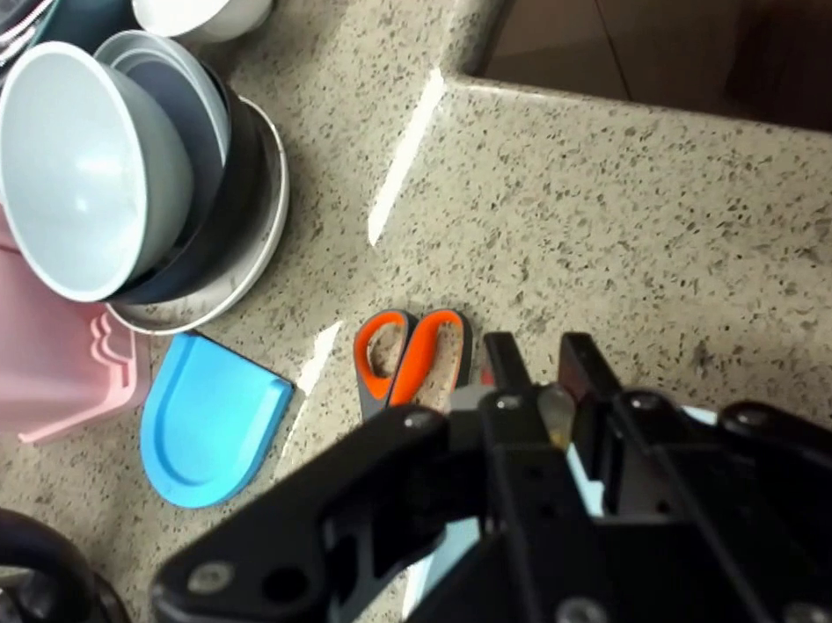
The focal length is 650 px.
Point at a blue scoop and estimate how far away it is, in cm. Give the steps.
Position in the image: (217, 401)
Opposite edges: (171, 503), (238, 355)
Size in pixels = sqrt((238 - 171)^2 + (503 - 355)^2) = 162 px
True size: about 10.2 cm
Depth = focal length * true size / size in pixels = 650 * 10.2 / 162 = 40.9 cm
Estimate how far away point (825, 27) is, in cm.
113.6
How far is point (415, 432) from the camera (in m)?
0.115
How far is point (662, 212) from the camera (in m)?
0.327
